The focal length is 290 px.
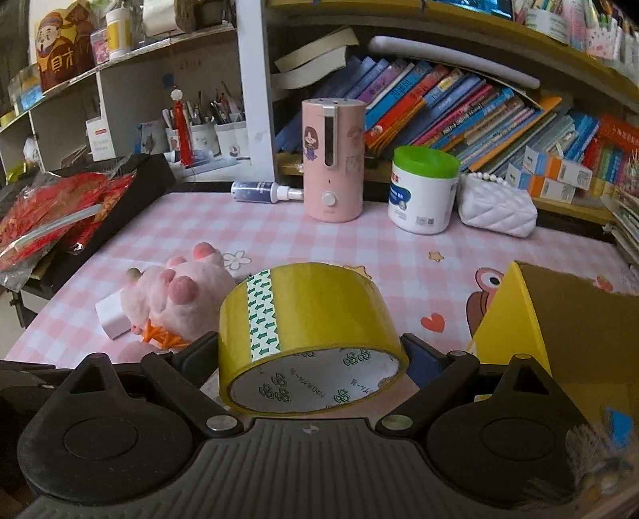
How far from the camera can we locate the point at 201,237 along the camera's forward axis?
1.306 feet

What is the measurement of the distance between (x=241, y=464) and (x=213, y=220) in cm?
43.0

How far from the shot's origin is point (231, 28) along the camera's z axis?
1.283 feet

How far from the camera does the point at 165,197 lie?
51.9 cm

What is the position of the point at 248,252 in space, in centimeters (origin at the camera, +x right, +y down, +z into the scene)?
(-7.3, -1.6, 36.7)

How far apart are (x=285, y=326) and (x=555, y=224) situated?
575mm

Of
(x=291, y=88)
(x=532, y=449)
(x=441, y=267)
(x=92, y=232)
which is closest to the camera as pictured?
(x=532, y=449)

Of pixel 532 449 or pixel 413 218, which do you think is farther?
pixel 413 218

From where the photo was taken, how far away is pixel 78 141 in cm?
75.6

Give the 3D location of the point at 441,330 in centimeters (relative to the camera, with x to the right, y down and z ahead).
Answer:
(12.5, 6.1, 25.7)

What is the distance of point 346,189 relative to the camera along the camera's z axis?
38.6cm

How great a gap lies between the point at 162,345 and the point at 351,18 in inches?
21.28

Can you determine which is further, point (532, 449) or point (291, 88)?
point (291, 88)

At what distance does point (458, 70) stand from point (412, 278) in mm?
377

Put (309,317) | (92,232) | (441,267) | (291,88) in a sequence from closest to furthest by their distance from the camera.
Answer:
1. (309,317)
2. (441,267)
3. (92,232)
4. (291,88)

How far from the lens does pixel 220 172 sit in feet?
1.969

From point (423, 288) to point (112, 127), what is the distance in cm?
73.8

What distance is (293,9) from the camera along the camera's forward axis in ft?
1.103

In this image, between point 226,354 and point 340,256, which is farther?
point 340,256

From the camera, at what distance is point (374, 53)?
1.335 feet

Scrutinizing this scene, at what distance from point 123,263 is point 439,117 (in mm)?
549

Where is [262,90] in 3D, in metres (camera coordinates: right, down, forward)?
(-0.069, -0.264, 0.393)

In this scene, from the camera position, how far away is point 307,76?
406 millimetres
